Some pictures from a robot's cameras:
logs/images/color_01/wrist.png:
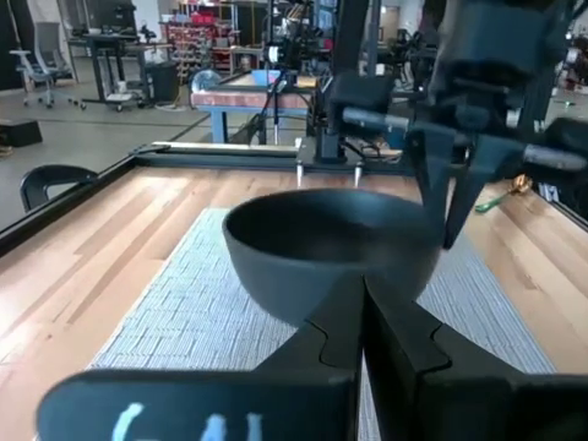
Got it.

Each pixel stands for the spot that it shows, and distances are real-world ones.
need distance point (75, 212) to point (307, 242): roughly 0.421 meters
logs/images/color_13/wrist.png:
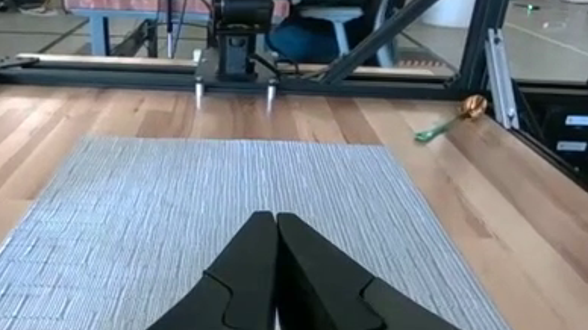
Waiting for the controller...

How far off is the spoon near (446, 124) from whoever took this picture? roughly 0.690 meters
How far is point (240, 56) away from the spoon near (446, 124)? roughly 0.306 meters
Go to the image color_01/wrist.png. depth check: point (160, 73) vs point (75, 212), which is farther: point (160, 73)
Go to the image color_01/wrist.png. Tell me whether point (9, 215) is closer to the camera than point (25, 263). no
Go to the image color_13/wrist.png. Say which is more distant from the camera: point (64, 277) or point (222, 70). point (222, 70)
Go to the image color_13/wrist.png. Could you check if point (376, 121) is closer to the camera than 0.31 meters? no
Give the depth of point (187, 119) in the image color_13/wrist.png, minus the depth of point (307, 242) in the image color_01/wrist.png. 0.323 meters
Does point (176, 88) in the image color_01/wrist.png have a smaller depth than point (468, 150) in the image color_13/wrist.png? no
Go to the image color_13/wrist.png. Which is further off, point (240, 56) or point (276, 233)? point (240, 56)
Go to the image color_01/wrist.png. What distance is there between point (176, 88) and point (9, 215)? roughly 2.764 meters
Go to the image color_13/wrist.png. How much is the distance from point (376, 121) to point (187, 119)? roughly 0.255 meters
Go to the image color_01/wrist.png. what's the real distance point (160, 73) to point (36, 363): roughly 5.020 meters
